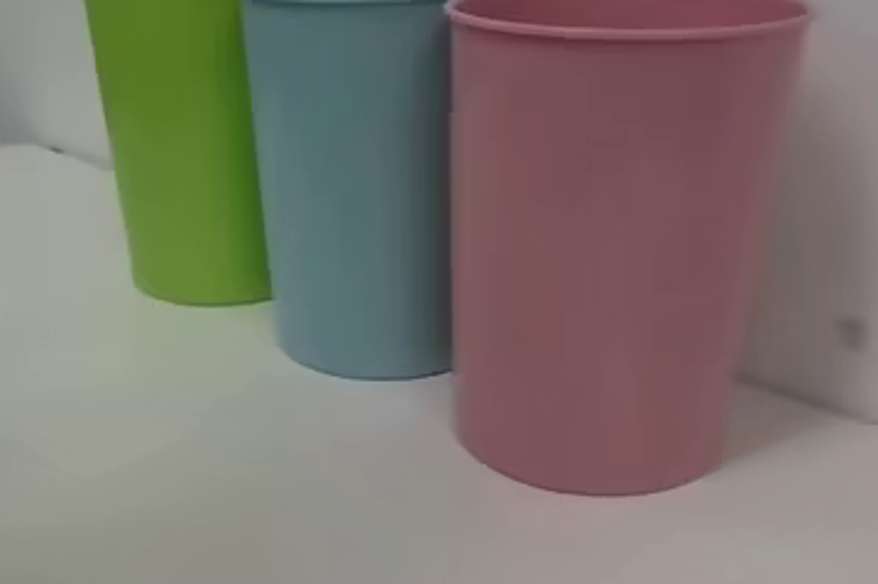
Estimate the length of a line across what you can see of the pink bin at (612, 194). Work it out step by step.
Real size ~ 14.3 cm
Edges: (453, 238), (761, 238)
Size in the image = 761 - 453 = 308 px
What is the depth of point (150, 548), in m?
0.46
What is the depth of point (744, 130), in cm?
39.9
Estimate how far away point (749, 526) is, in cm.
46.1
